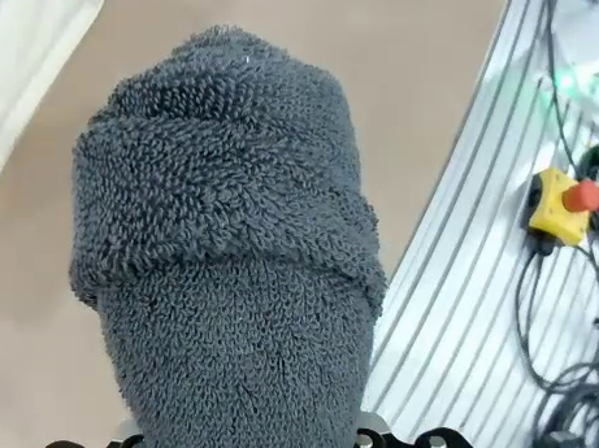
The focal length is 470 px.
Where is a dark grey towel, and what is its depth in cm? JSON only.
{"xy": [226, 269], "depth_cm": 8.4}
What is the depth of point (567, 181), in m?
0.491
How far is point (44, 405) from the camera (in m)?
0.342
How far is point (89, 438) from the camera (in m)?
0.344
